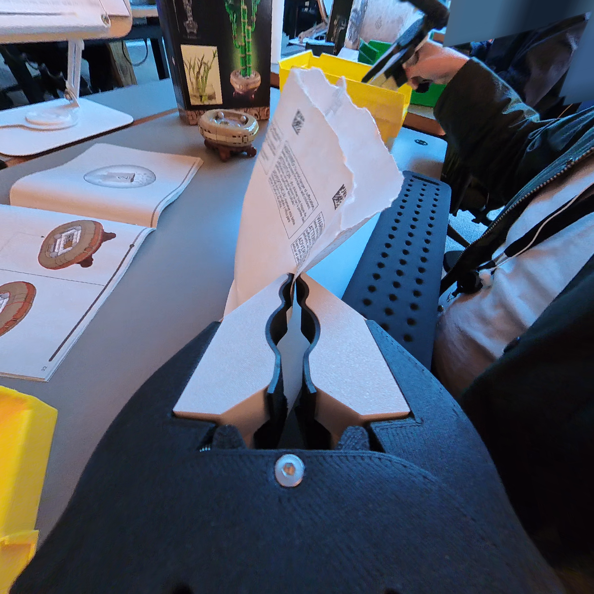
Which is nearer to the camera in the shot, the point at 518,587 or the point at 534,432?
the point at 518,587

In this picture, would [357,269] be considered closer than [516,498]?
No

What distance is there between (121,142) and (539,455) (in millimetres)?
671

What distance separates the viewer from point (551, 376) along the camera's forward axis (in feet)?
0.618

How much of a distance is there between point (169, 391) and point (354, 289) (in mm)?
224

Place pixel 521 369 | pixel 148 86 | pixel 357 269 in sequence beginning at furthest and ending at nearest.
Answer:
pixel 148 86 > pixel 357 269 > pixel 521 369

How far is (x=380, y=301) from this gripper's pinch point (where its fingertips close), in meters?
0.142

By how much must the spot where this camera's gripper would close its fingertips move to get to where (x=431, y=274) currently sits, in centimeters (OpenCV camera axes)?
(16.3, -1.3, 14.8)

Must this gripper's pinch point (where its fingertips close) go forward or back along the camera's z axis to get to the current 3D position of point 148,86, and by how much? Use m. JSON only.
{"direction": "forward", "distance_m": 0.474}

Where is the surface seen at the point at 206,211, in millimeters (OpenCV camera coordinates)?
(-127, -120, 350)

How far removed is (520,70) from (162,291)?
1.225 meters

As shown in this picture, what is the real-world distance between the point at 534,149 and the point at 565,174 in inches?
7.21

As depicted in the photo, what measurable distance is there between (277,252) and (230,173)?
0.342 meters

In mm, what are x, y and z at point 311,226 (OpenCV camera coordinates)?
(7, -36, 127)

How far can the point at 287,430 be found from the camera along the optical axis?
0.599 ft

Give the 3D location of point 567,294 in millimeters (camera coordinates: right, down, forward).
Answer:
(225, -2, 207)

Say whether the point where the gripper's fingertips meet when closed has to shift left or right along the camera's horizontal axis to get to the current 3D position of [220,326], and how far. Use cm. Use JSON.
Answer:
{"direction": "left", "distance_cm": 2.8}

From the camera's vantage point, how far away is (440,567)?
0.128 ft

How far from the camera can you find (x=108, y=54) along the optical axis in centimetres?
181.0

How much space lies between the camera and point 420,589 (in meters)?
0.037

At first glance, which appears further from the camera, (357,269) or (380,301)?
(357,269)

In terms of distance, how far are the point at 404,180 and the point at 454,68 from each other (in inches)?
10.95

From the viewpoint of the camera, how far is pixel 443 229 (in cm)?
36.5

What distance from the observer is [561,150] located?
1.240 feet

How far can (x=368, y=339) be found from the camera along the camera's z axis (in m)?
0.087

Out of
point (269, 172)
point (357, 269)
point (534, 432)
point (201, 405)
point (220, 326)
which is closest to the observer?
point (201, 405)

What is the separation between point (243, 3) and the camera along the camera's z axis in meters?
0.435
